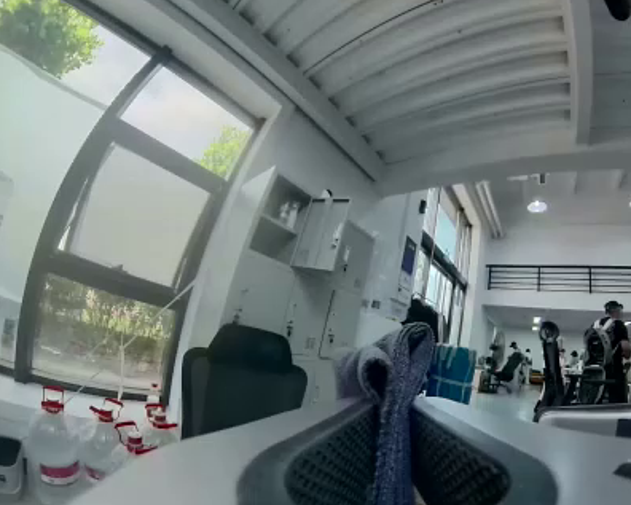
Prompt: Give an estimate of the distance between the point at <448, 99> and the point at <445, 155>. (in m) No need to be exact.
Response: The distance separating the point at <448, 99> and the point at <445, 155> is roughly 0.58 meters.

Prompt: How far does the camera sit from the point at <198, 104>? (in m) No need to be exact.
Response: Looking through the camera, the point at <198, 104> is about 1.80 meters away.

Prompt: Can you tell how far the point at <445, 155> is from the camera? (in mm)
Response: The point at <445, 155> is at a depth of 2055 millimeters.

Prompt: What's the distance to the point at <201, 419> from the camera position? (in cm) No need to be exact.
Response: The camera sees the point at <201, 419> at a depth of 86 centimeters.

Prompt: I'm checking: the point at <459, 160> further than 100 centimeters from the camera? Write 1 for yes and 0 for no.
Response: 1

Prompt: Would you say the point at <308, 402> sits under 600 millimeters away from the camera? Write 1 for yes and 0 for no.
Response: 0

